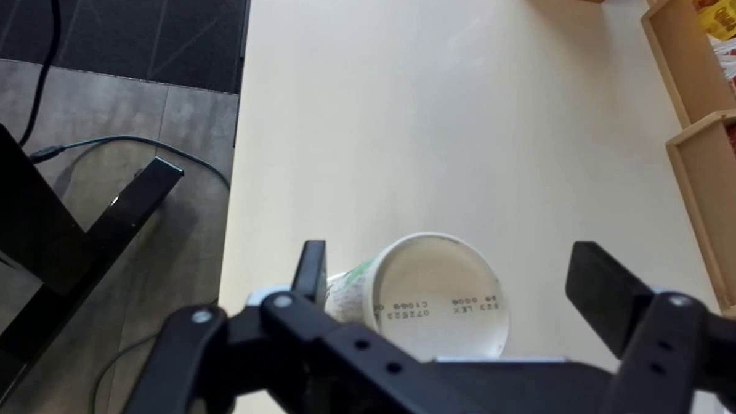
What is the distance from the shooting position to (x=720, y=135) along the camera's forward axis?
0.387 meters

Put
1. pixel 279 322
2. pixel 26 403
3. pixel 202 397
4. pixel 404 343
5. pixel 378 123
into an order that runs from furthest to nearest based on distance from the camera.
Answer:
pixel 26 403 > pixel 378 123 > pixel 404 343 > pixel 279 322 > pixel 202 397

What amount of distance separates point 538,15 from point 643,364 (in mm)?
448

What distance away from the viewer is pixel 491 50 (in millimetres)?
418

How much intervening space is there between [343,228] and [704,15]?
1.387 feet

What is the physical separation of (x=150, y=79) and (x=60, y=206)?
686 millimetres

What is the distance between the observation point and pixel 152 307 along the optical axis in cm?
103.1

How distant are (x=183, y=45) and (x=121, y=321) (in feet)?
2.613

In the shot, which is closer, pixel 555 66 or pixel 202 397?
pixel 202 397

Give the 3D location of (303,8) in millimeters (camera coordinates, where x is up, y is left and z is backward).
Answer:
(164, 53, -373)

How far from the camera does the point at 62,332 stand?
0.960 m

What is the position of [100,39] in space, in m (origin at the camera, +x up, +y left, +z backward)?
(0.466, 0.747, -1.249)

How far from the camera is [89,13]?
1.270 m

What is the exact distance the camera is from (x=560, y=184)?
14.87 inches

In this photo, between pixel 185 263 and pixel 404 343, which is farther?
pixel 185 263

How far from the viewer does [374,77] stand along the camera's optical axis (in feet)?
1.196

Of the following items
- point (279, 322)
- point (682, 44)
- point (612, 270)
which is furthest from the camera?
point (682, 44)

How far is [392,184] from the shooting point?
33.0 centimetres

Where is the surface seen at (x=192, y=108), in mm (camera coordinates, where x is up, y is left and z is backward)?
(275, 489, -1250)

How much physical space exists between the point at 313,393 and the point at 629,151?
16.40 inches

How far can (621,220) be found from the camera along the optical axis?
38.2 centimetres

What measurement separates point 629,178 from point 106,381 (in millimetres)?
1038
